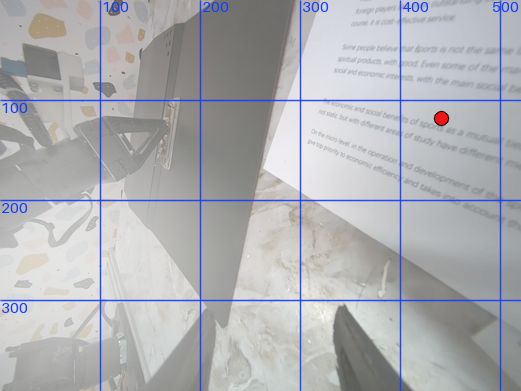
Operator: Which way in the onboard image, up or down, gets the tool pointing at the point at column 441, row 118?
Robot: Up
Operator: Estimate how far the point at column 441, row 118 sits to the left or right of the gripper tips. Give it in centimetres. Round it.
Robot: 7 cm to the right
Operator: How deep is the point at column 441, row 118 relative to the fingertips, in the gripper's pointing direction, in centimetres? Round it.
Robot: 4 cm
